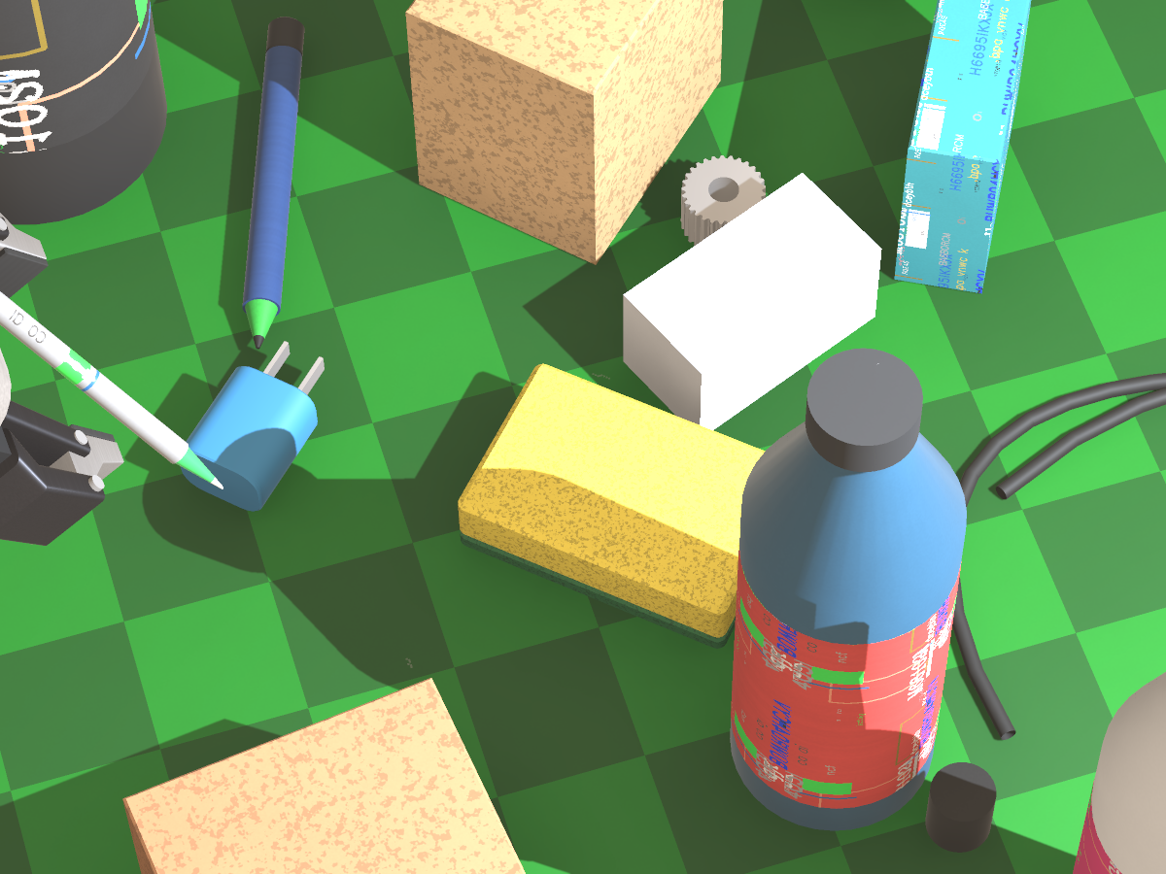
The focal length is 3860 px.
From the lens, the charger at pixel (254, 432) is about 119.4 centimetres away.
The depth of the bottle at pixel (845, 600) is 103.0 centimetres.
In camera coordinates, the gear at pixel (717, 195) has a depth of 125.8 centimetres.
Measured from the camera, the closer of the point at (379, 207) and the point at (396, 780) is the point at (396, 780).
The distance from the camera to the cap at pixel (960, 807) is 112.6 centimetres.
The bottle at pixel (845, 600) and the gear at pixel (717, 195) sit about 26.0 centimetres from each other.
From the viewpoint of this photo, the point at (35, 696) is 117.2 centimetres away.
